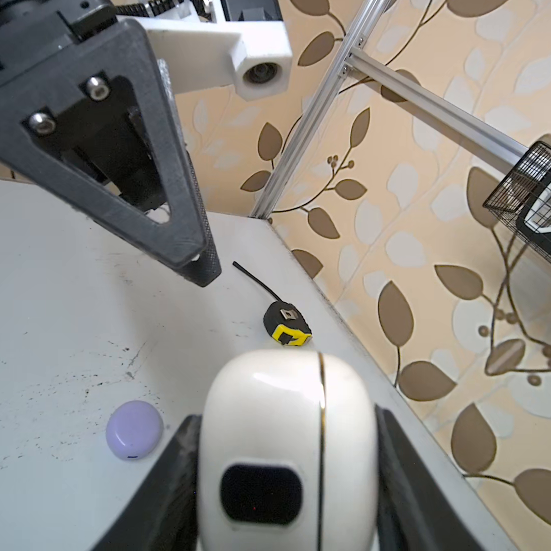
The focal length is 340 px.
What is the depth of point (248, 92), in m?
0.202
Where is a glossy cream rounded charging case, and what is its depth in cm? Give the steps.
Location: (285, 417)
Edge pixels: (198, 448), (378, 448)
Span in pixels = 378 − 198 = 180 px
Real span ≈ 4.3 cm
Distance from the camera = focal length × real span / span in pixels = 340 × 4.3 / 180 = 8.1 cm
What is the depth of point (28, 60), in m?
0.124
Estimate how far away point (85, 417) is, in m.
0.326
